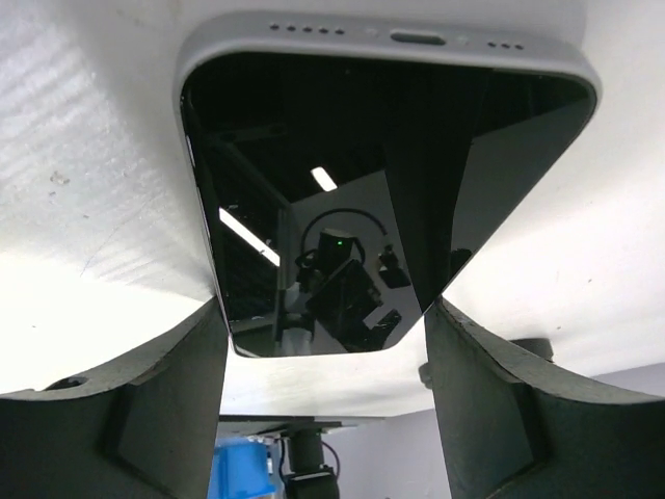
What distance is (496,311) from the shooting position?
21.7 cm

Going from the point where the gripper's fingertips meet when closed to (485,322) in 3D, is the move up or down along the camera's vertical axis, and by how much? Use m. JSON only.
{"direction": "down", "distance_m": 0.022}

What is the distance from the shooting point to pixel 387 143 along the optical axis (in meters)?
0.07

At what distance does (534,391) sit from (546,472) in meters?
0.01

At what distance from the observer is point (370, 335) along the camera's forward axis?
6.41 inches

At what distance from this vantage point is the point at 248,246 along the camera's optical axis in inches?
3.83

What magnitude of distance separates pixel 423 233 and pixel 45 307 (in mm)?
119

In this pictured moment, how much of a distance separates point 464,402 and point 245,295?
6.7 cm

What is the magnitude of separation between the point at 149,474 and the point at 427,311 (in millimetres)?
96

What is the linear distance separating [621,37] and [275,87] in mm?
57

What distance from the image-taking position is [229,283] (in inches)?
4.47

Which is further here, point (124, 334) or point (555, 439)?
point (124, 334)

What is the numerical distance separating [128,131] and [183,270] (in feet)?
0.19

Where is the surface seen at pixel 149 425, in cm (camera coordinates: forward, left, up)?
(7.5, 3.4, -3.1)

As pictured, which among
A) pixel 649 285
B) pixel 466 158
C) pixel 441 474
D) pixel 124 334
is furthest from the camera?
pixel 441 474

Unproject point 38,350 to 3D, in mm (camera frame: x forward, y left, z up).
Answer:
(168, 123, -39)

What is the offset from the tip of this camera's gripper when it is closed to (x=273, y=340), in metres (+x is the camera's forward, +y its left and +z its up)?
(0.008, 0.022, -0.016)

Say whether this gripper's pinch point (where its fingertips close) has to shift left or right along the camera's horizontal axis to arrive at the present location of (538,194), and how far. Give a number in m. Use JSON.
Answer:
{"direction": "right", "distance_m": 0.057}

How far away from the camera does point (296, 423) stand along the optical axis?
0.64m

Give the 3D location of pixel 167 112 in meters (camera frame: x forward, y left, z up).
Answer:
(0.067, 0.027, 0.024)

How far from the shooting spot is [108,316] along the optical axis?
0.14 meters

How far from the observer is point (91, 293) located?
12.6 centimetres

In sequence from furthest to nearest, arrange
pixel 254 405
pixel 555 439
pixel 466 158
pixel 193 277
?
1. pixel 254 405
2. pixel 193 277
3. pixel 466 158
4. pixel 555 439

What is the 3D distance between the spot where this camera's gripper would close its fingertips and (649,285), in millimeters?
178

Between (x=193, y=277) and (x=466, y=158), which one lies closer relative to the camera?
(x=466, y=158)

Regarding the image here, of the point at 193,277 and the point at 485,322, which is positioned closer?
the point at 193,277

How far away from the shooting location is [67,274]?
11.2 cm
